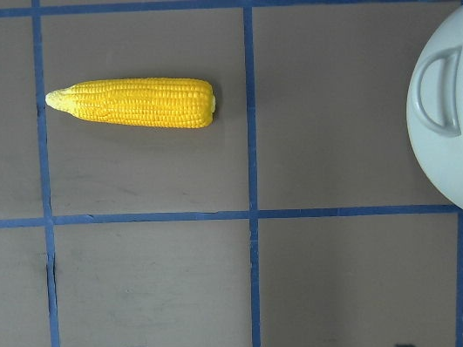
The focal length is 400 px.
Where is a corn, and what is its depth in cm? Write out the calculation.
Location: (147, 102)
Edges: (46, 99), (214, 104)
Span in the image = √((214 - 46)² + (104 - 99)²) = 168 px
True span ≈ 18.4 cm
Distance = focal length × true span / span in the image = 400 × 18.4 / 168 = 43.8 cm
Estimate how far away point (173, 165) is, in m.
0.466
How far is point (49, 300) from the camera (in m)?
0.479
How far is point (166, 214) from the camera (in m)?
0.469
